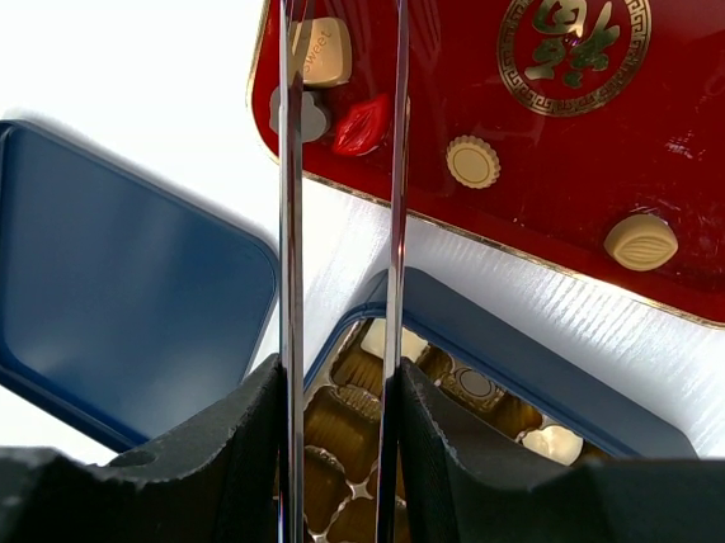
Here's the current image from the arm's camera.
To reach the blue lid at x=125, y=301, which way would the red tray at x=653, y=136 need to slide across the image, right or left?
left
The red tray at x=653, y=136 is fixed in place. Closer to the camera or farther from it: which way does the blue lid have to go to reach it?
closer
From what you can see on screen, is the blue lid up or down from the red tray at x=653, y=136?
down
